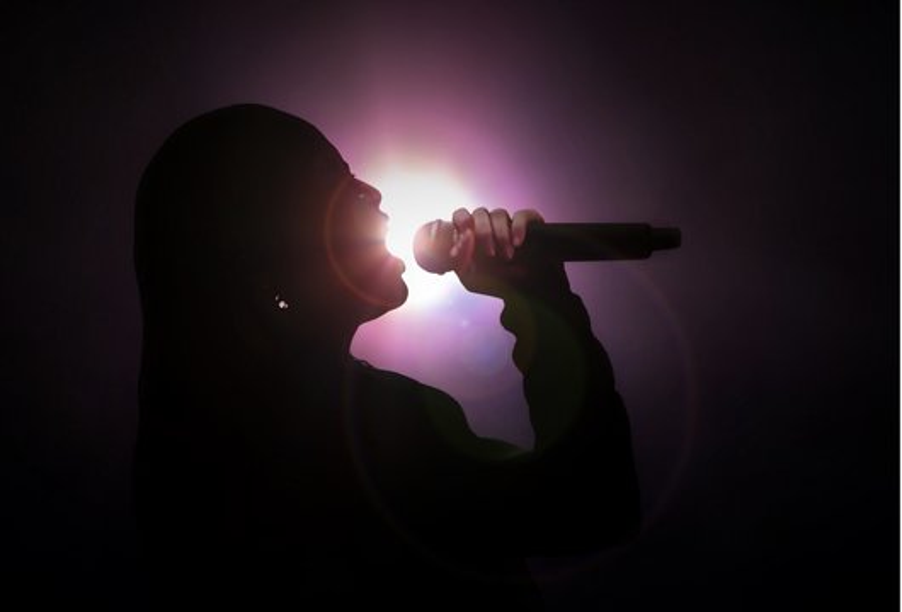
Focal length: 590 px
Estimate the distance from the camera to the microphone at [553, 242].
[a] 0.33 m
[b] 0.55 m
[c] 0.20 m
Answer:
[b] 0.55 m
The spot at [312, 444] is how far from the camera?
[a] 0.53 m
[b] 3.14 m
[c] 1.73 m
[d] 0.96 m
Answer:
[a] 0.53 m
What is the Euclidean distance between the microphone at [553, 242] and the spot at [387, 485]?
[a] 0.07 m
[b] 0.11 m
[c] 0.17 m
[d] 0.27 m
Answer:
[d] 0.27 m
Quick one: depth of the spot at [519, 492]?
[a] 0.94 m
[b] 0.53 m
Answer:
[b] 0.53 m
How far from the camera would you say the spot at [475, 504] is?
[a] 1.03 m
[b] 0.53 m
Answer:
[b] 0.53 m
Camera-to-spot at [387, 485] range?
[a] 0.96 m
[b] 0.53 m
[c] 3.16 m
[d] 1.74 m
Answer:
[b] 0.53 m
